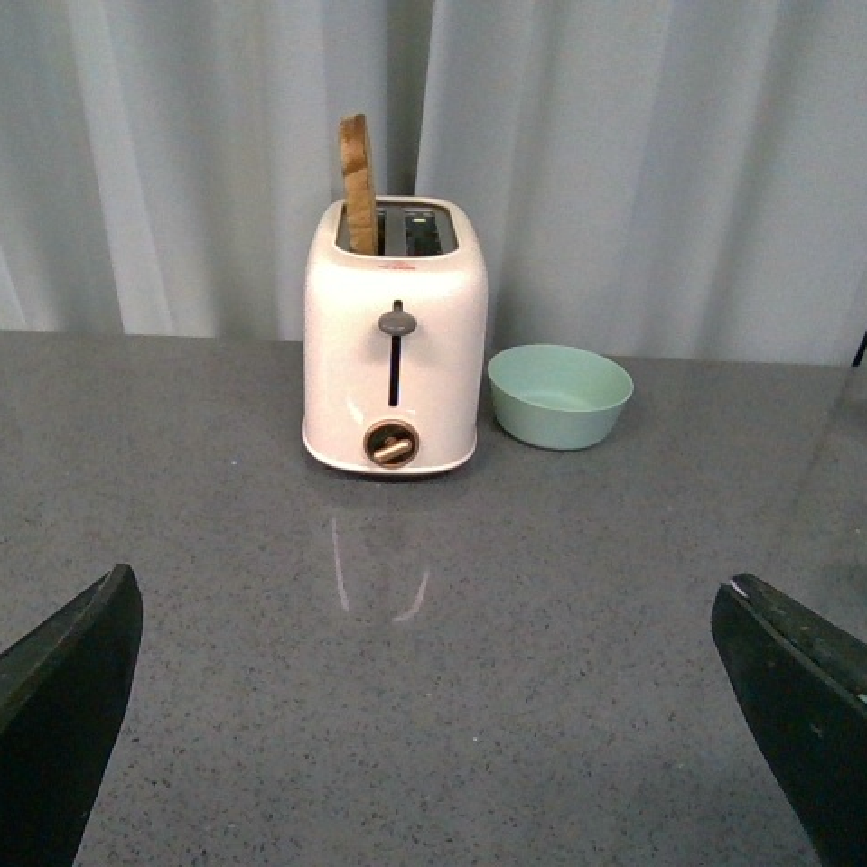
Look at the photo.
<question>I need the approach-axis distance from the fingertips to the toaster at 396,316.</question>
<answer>roughly 35.0 cm</answer>
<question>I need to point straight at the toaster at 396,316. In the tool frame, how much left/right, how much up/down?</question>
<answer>right by 1.6 cm, down by 8.7 cm</answer>
